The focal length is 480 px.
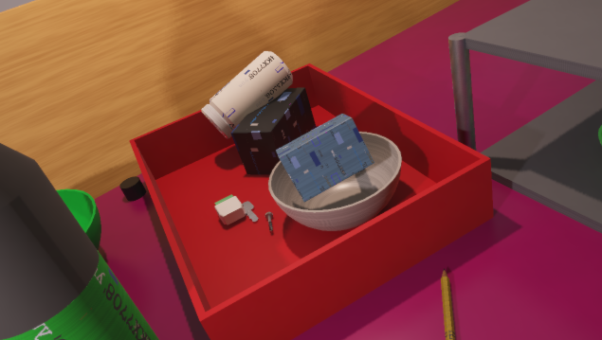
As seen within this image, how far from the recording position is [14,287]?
0.951 ft

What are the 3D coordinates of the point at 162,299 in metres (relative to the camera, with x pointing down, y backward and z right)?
(0.139, -0.525, -0.148)

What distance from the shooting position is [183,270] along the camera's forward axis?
0.438 meters

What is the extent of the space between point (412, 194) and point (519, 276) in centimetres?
16.0

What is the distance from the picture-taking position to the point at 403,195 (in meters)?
0.555

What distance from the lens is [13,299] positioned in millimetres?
292

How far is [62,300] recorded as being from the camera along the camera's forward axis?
311 mm

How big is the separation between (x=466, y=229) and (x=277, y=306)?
0.209 meters

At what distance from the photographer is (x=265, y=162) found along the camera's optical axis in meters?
0.656

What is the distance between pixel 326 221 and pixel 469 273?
14.6 cm

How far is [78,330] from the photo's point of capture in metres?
0.322

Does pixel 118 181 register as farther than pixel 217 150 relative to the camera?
Yes

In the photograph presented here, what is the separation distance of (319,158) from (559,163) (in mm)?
266

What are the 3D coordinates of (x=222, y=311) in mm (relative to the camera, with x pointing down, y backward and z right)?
(113, -387, -62)

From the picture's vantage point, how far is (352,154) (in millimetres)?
506

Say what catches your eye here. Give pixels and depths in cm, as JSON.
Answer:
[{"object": "jar", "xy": [247, 92], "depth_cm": 67.2}, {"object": "box", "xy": [325, 156], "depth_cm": 50.3}, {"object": "pencil", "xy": [448, 324], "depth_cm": 39.5}]
